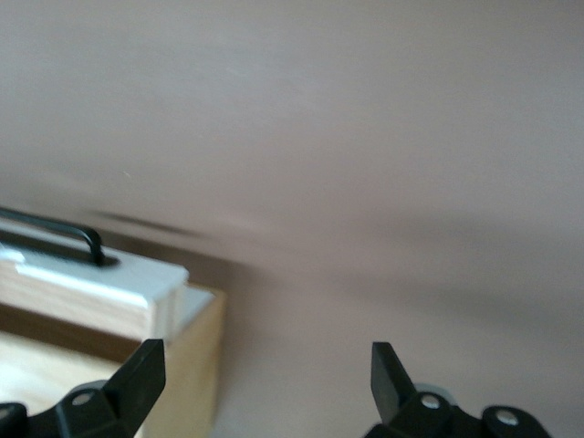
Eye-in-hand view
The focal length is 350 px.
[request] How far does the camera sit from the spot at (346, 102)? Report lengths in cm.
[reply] It's about 42.4 cm away.
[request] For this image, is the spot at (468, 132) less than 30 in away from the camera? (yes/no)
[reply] Yes.
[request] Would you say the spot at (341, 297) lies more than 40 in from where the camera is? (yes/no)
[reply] No.
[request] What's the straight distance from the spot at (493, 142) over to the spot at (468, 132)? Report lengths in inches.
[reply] Close to 1.2 in.
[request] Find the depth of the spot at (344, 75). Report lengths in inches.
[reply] Its depth is about 16.4 in.
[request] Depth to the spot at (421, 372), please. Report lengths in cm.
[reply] Roughly 48.9 cm from the viewpoint.
